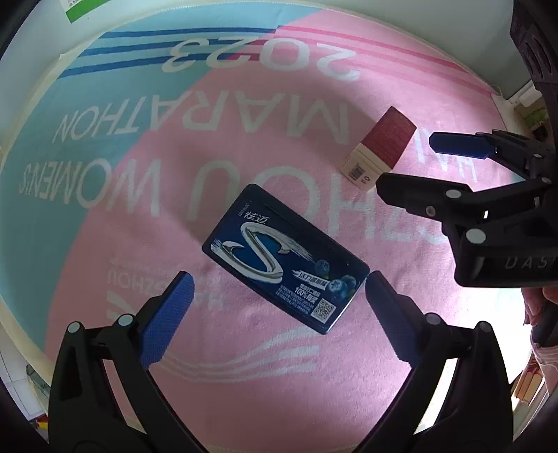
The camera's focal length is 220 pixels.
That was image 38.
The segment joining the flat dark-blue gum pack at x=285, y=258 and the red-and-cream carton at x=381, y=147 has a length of 9.5 centimeters.
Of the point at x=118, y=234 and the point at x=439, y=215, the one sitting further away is the point at x=118, y=234.
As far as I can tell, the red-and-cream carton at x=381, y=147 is 12.9 centimeters from the camera.
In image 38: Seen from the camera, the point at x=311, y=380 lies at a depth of 12.1 centimeters.
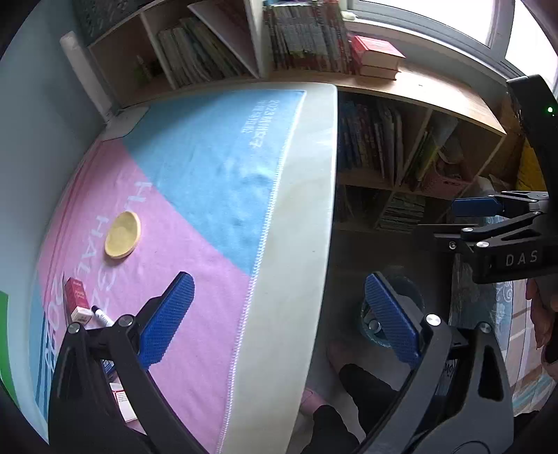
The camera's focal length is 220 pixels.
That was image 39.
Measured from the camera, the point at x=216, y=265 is 22.8 centimeters away.
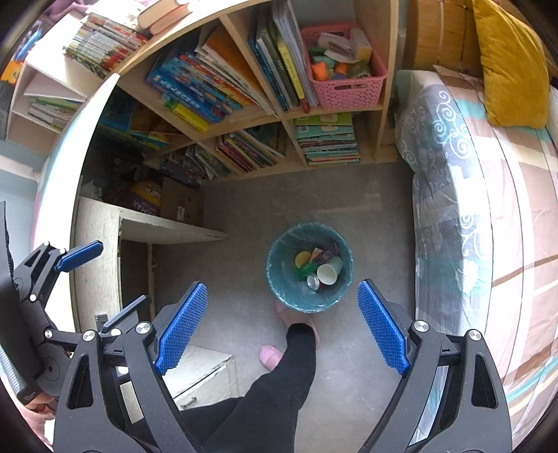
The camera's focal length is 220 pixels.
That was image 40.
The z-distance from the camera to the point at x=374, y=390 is 66.2 centimeters.
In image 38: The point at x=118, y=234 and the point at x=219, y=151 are 10.4 centimeters apart.
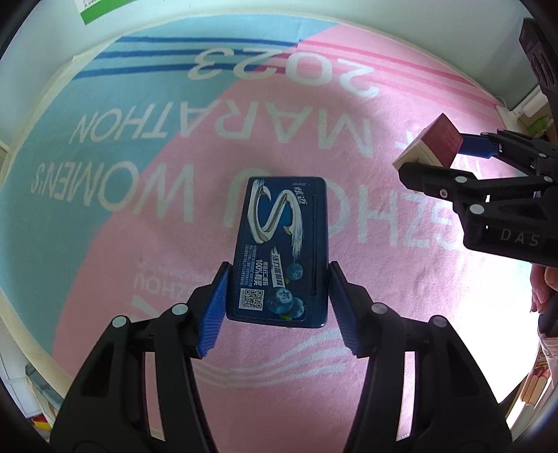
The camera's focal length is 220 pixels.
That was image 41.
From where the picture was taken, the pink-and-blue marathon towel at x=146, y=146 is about 16.3 centimeters away.
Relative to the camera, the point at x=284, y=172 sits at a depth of 16.2 centimeters.
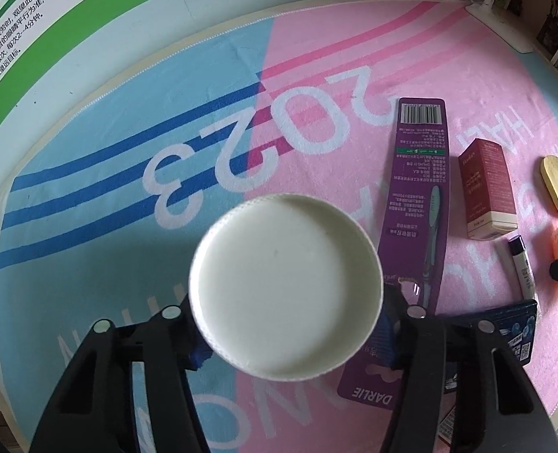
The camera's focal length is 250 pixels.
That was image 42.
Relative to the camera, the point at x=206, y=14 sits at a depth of 23.3 centimeters.
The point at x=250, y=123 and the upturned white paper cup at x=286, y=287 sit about 14.6 centimeters from each other.
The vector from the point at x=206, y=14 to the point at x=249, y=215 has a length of 32.3 centimeters.
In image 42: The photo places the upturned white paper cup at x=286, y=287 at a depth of 8.0 centimeters.
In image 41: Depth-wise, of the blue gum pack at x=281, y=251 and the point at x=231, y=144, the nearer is the blue gum pack at x=281, y=251.
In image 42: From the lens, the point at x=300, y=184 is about 16.5 centimeters away.
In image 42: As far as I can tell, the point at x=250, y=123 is 18.4 centimeters from the camera.
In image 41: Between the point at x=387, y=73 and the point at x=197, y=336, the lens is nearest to the point at x=197, y=336.
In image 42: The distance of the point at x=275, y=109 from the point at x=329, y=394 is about 20.8 centimeters.
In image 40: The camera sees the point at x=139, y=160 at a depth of 65.1 centimeters.
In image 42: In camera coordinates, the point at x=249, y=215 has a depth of 8.6 centimeters.
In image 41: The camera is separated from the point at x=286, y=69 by 19.7 centimeters.
